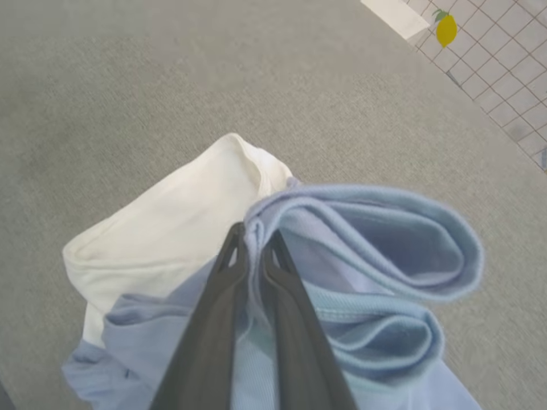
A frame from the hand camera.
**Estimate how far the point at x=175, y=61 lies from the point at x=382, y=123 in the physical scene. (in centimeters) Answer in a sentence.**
The distance of the point at x=382, y=123 from the point at x=175, y=61 is about 19.3 cm.

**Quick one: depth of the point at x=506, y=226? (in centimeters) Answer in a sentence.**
From the look of it, the point at x=506, y=226 is 26.1 cm from the camera.

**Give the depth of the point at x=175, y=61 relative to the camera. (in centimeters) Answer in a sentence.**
The point at x=175, y=61 lies at roughly 23.9 cm from the camera.

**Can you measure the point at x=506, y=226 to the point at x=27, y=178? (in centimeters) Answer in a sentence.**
The point at x=506, y=226 and the point at x=27, y=178 sit about 39.3 cm from each other.

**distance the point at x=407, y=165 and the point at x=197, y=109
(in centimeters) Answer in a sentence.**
From the point at x=407, y=165 to the point at x=197, y=109 it is 18.5 cm.

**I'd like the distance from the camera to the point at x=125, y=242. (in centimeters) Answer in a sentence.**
The point at x=125, y=242 sits 18.3 cm from the camera.

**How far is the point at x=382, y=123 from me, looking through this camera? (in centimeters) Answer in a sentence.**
From where the picture was taken, the point at x=382, y=123 is about 26.6 cm away.

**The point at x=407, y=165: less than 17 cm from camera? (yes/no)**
no

